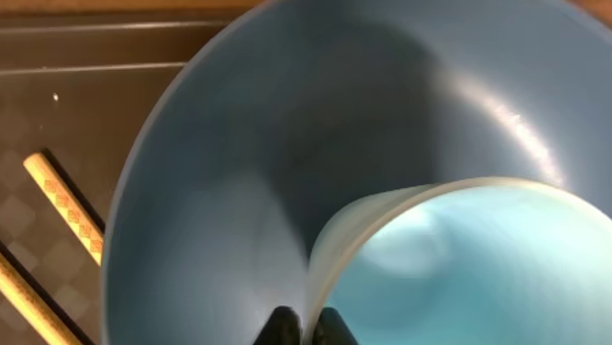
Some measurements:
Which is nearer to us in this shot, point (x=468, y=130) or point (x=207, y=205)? Point (x=207, y=205), by the look of it.
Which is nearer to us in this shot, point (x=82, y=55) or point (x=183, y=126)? Point (x=183, y=126), by the look of it.
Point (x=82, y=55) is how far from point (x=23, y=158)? approx 4.6 centimeters
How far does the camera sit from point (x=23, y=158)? That's 16.7 centimeters.
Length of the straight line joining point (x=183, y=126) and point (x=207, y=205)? 3.3 centimeters or so.
